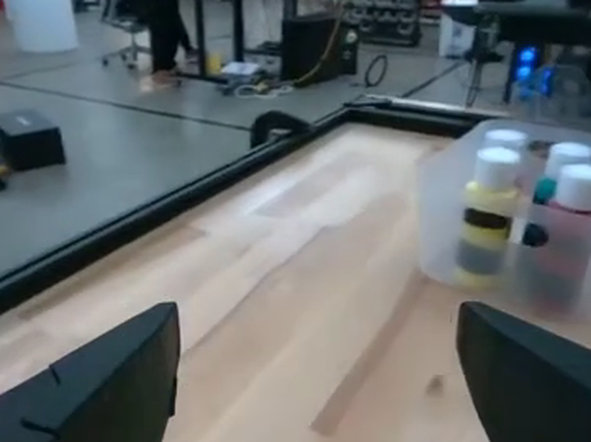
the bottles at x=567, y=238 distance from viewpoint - 33.2 centimeters.
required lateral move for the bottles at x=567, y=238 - Right.
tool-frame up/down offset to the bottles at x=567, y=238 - Down 6.3 centimeters.
